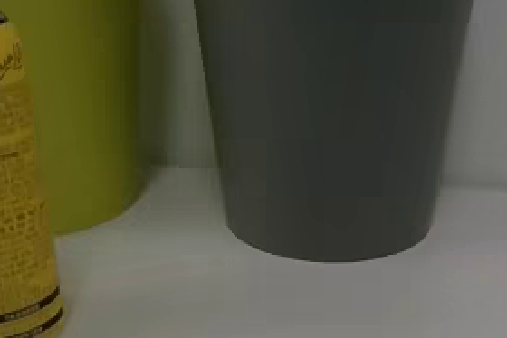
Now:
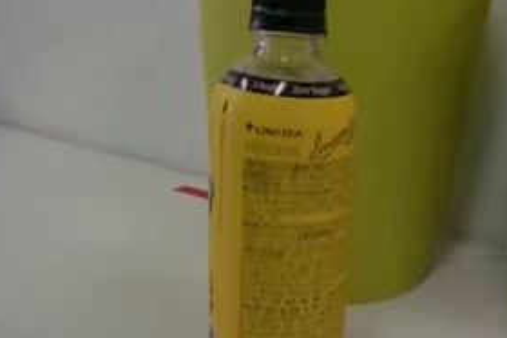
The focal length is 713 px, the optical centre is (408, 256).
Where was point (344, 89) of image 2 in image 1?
[1, 18]
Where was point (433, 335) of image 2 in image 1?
[150, 245]
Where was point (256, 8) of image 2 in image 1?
out of view
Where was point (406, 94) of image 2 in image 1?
[73, 22]
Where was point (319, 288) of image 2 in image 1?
[20, 207]
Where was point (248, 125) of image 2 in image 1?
out of view
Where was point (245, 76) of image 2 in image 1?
out of view
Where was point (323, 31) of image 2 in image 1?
out of view
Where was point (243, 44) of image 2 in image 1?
out of view
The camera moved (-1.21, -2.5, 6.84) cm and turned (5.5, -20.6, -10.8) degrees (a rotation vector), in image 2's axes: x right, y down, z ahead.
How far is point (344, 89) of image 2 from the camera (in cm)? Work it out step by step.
Match in image 1: (1, 18)
Lens distortion: too large to triangulate
Depth ≈ 29.1 cm
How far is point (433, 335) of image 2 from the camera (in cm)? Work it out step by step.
Match in image 1: (150, 245)
Lens distortion: small
Without the rotation = (150, 245) rotated by (-5.5, 20.6, 10.8) degrees = (415, 291)
Parallax in y = 291 - 335 = -44 px
Pixels from centre = 291 - 256 = 35 px
Depth = (focal length × move down - pixels from centre × move ahead) / parallax = (713 × (-2.5) - 35 × 6.84) / (-44) = (-1782.5 - 239.4) / (-44) = -2021.9 / (-44) = 46.0 cm
